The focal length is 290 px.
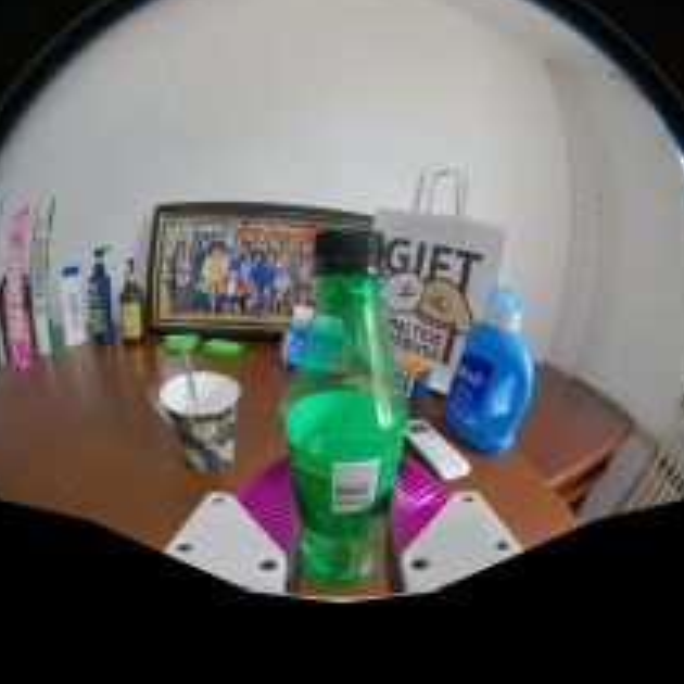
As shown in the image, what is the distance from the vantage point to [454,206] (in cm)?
79.1

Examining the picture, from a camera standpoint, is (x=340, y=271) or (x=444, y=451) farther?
(x=444, y=451)

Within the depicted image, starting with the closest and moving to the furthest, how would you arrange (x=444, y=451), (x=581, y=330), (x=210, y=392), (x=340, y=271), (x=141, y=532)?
(x=340, y=271) → (x=141, y=532) → (x=210, y=392) → (x=444, y=451) → (x=581, y=330)

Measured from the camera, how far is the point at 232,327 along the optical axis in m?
0.69

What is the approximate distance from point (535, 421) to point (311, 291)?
0.69m

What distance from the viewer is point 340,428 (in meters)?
0.09

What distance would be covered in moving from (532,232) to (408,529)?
118.2cm

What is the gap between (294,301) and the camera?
72.4cm

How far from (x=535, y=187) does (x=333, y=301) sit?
1.23m

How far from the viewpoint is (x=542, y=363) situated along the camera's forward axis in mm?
1058

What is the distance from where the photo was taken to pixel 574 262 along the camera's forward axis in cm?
91.5

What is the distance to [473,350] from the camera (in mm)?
404

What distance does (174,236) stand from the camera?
0.62 m

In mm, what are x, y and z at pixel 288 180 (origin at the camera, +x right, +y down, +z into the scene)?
(-147, -442, 683)

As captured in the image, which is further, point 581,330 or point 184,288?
point 581,330

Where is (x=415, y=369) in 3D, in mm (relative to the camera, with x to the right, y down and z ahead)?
(136, 51, 516)

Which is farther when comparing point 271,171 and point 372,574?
point 271,171

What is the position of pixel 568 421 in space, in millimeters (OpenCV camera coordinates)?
(640, 224, 584)

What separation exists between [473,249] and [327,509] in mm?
489

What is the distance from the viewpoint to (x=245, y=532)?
7.5cm

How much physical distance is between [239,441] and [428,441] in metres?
0.26

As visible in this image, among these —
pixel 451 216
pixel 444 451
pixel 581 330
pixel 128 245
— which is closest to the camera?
pixel 444 451

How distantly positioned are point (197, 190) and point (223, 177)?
0.268 feet
